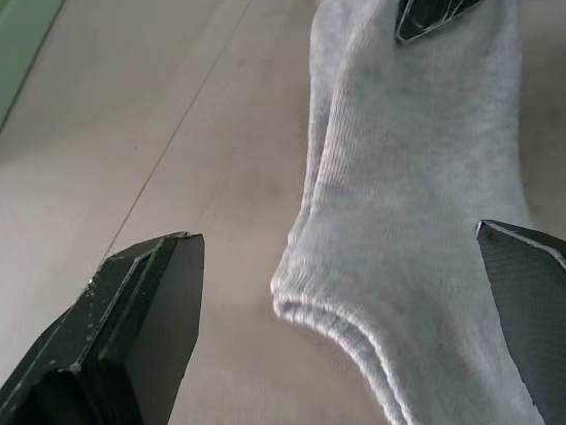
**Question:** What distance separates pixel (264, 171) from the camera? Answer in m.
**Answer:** 0.179m

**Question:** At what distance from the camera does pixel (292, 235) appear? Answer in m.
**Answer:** 0.148m

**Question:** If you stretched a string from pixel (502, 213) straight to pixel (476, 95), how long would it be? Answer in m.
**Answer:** 0.048m

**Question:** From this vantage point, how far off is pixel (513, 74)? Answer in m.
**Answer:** 0.151m

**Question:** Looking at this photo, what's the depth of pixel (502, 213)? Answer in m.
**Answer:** 0.128m

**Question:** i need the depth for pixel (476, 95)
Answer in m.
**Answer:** 0.148m

